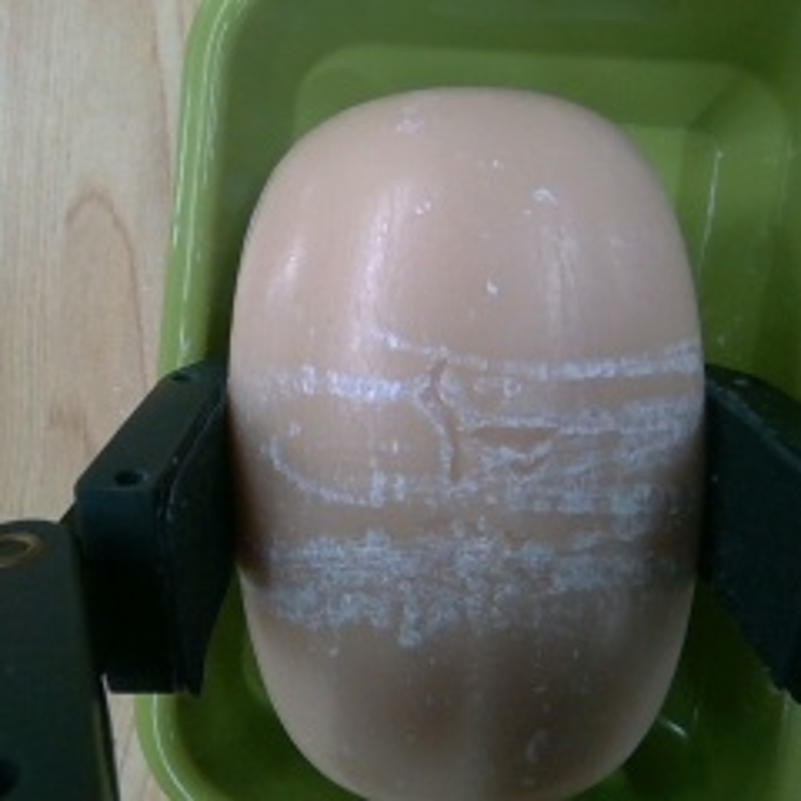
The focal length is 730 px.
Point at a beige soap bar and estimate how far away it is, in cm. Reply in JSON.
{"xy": [468, 358], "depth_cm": 6.8}
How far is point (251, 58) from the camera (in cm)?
9.6
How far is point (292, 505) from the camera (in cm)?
7.4
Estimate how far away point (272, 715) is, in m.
0.109
